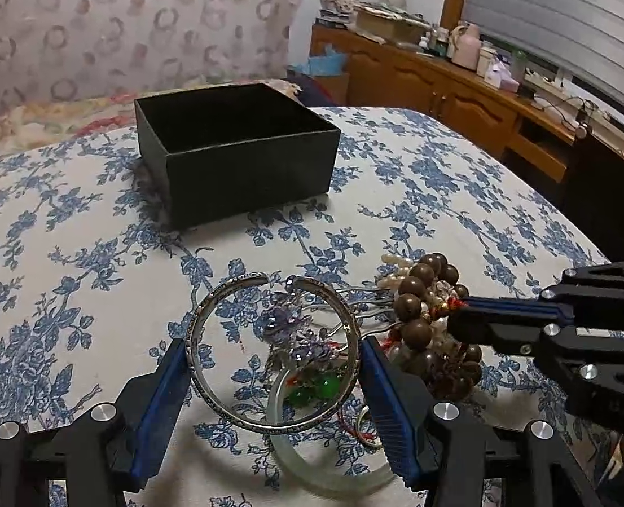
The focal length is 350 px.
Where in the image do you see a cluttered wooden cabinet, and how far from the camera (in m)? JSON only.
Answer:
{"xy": [451, 95], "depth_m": 1.336}

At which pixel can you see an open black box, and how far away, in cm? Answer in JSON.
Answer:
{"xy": [242, 155], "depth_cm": 20.8}

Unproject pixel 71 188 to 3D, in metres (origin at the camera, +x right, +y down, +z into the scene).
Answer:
(-0.201, -0.057, 0.238)

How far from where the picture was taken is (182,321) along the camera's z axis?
169 millimetres

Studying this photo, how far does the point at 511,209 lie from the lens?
1.070 ft

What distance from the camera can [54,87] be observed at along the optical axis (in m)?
1.388

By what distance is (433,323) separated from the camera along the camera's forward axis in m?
0.159

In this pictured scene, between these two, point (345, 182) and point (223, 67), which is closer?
point (345, 182)

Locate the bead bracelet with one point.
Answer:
(423, 276)

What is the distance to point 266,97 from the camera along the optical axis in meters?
0.308

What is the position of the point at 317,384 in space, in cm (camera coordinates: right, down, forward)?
(0.3, 5.9, 15.0)

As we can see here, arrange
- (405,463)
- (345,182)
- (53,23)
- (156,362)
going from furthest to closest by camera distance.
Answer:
(53,23) → (345,182) → (156,362) → (405,463)

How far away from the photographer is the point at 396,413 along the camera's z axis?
3.19 inches

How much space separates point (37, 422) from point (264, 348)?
0.121m

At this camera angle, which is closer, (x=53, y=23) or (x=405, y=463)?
(x=405, y=463)

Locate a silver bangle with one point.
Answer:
(190, 335)

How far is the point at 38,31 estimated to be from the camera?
1.121m

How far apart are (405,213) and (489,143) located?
1246 mm

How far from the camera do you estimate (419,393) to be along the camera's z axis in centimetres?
8.7

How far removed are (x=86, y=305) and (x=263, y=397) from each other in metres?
0.111

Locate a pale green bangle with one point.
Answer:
(333,479)

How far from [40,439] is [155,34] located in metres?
2.124
